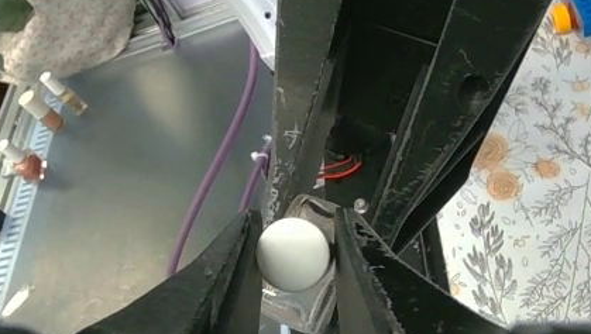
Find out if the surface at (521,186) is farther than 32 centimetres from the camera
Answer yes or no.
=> yes
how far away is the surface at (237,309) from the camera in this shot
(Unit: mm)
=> About 88 millimetres.
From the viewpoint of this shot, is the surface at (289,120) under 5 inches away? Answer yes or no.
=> no
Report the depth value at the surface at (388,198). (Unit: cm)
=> The depth is 17 centimetres.
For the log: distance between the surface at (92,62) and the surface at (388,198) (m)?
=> About 0.78 metres apart.
